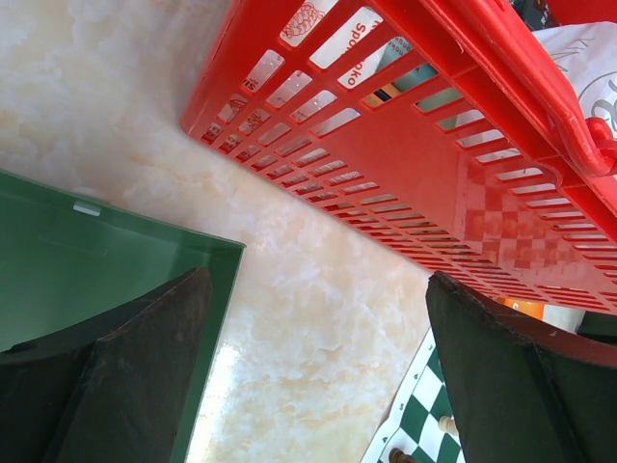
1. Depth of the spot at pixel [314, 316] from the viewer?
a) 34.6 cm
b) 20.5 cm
a
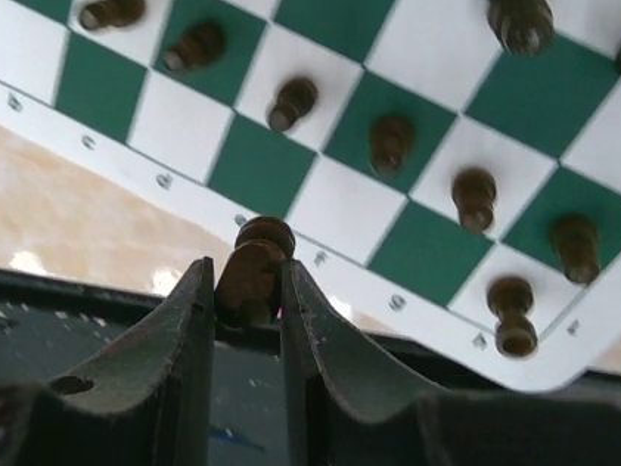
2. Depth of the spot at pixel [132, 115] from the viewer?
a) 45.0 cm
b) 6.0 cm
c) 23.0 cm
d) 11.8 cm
c
